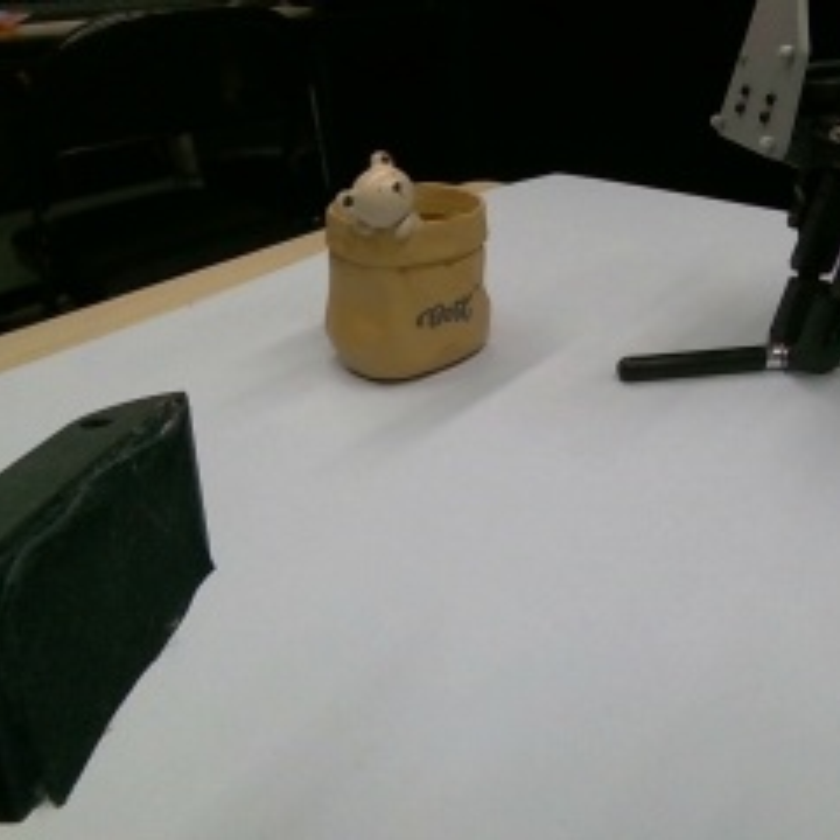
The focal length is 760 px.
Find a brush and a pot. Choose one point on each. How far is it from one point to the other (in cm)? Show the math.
Brush: pixel (701, 362), depth ≈ 37.6 cm
Pot: pixel (407, 285), depth ≈ 35.2 cm
Gap in the image plane ≈ 14.6 cm
Depth gap = 37.6 − 35.2 = 2.4 cm
Straight-line distance = √(gap in the image plane² + depth gap²) = √(14.6² + 2.4²) = 14.8 cm
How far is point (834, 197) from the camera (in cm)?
35.6
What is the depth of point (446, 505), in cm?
29.4
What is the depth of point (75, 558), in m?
0.074
